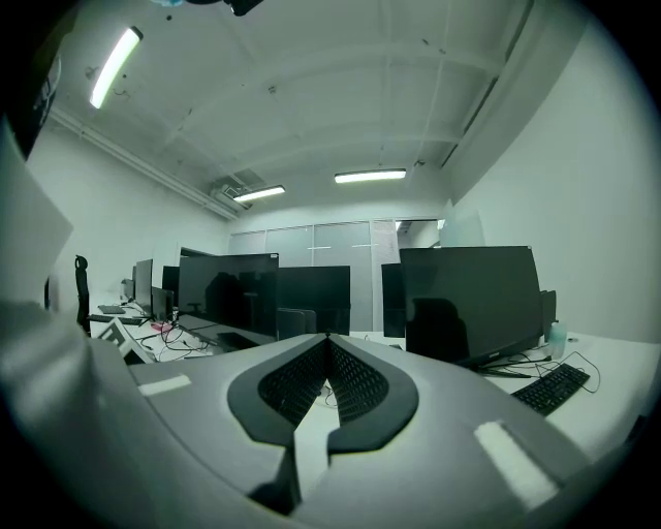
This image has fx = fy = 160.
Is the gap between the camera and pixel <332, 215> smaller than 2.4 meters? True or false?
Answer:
false
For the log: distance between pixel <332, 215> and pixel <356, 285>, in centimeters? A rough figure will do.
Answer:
approximately 147 centimeters
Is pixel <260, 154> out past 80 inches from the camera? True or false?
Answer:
true
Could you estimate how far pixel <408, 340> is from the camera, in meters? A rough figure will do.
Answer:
approximately 0.37 meters
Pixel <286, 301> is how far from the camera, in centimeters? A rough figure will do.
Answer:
approximately 82 centimeters
